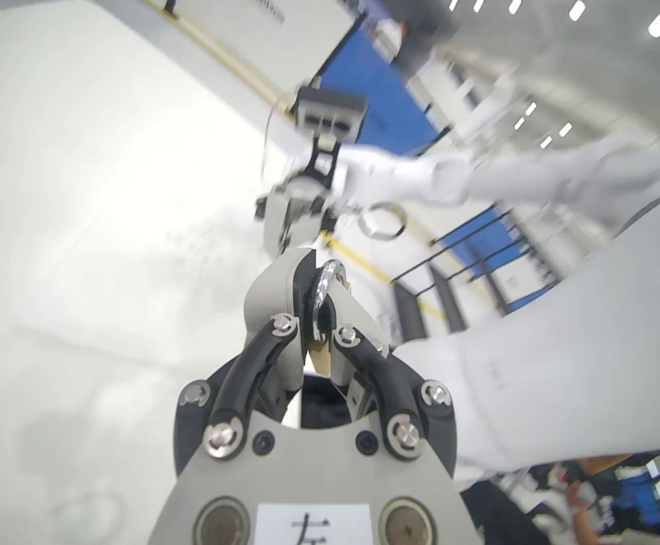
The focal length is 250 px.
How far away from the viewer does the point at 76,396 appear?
0.18m

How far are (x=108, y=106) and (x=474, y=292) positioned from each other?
570.0 cm

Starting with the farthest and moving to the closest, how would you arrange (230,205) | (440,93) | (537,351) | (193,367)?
1. (440,93)
2. (230,205)
3. (537,351)
4. (193,367)

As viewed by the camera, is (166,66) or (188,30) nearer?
(166,66)

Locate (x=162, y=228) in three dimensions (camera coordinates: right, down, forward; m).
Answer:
(-0.202, -0.057, 0.309)

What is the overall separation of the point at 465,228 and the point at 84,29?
4.75 metres

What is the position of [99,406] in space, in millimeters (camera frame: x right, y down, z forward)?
(-183, 110, 192)

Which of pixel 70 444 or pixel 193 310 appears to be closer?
pixel 70 444

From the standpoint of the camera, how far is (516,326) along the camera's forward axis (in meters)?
0.36

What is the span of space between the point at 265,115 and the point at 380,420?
3.12m

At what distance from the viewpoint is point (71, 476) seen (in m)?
0.16

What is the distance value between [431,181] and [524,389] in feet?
1.14

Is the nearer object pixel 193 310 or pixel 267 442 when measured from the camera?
pixel 267 442

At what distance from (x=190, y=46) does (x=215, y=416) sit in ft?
10.80

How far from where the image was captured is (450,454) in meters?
0.06

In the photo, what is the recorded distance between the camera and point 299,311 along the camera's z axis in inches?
4.32

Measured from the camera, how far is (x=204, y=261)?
13.07 inches

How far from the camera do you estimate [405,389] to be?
69mm

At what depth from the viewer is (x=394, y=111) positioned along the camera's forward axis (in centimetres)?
290.0

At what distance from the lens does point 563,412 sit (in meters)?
0.28

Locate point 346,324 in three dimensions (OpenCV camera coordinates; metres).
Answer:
(0.010, 0.020, 0.094)

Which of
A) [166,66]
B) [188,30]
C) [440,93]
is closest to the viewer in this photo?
[166,66]

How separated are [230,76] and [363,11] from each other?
1.49m
